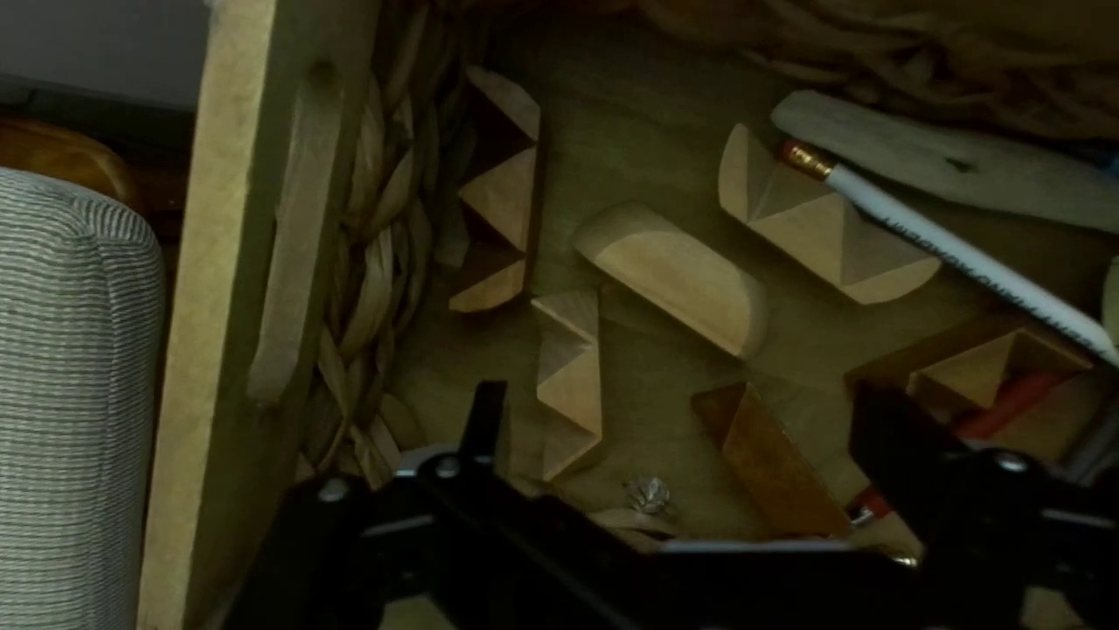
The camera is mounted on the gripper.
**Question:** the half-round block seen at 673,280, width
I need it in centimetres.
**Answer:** 2.4 centimetres

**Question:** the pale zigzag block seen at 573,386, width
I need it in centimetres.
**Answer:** 2.1 centimetres

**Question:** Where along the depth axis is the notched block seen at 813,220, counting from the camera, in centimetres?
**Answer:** 19.0 centimetres

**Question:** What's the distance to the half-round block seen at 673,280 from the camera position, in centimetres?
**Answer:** 19.8 centimetres

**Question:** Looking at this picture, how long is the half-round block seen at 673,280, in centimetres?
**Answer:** 6.5 centimetres

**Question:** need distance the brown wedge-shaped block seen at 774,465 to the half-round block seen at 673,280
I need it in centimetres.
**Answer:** 7.0 centimetres

